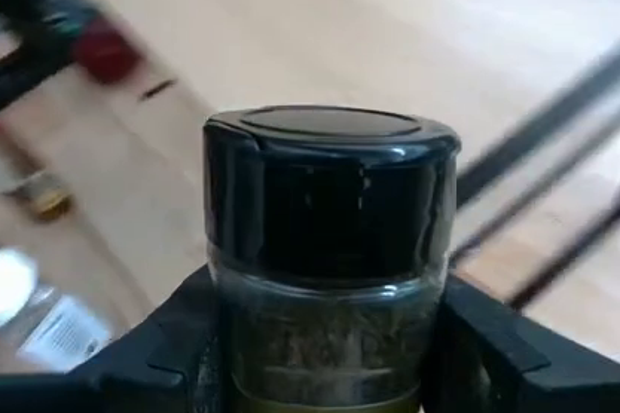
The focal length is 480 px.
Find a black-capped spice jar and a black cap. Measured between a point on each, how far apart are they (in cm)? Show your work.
Black-capped spice jar: at (329, 266), depth ≈ 7.0 cm
Black cap: at (329, 168), depth ≈ 6.6 cm
Gap across the image ≈ 1.4 cm
Depth gap = 7.0 - 6.6 = 0.4 cm
Total distance = sqrt(gap across the image^2 + depth gap^2) = sqrt(1.4^2 + 0.4^2) = 1.5 cm
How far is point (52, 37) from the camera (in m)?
0.586
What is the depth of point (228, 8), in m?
0.324
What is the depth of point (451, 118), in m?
0.220
